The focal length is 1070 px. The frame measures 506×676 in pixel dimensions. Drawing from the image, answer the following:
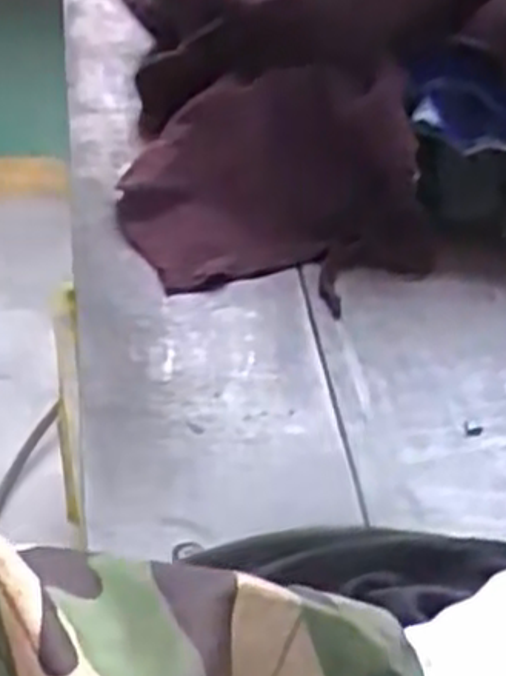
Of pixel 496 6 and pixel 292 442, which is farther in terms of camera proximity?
pixel 496 6

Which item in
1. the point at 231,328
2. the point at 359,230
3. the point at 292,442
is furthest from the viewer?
the point at 359,230

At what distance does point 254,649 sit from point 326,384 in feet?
0.739

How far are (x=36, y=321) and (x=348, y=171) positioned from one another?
3.059 feet

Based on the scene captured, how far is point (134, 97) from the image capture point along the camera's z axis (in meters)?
0.610

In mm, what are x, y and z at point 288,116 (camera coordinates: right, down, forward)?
(18, -114, 568)

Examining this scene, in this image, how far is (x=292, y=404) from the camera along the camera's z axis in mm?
446

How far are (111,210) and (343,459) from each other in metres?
0.192

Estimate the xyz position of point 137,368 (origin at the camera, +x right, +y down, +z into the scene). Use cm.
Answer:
(-4.9, 1.3, 45.5)

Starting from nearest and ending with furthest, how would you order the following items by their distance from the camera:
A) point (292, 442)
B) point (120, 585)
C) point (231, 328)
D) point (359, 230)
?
point (120, 585), point (292, 442), point (231, 328), point (359, 230)

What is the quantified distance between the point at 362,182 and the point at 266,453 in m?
0.170

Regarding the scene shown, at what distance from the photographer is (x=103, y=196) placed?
0.542 m

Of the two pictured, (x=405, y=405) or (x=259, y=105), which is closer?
(x=405, y=405)

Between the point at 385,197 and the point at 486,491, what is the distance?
0.173 metres

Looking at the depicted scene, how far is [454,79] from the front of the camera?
53.9cm

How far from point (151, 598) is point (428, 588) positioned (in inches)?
6.29

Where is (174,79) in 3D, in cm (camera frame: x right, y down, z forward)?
(-4.2, -13.8, 59.3)

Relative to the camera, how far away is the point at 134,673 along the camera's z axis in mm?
221

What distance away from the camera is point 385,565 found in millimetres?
379

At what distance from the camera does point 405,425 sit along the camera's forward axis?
0.443m

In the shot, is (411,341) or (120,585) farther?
(411,341)

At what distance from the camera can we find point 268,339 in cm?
47.4

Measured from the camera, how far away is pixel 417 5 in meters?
0.557
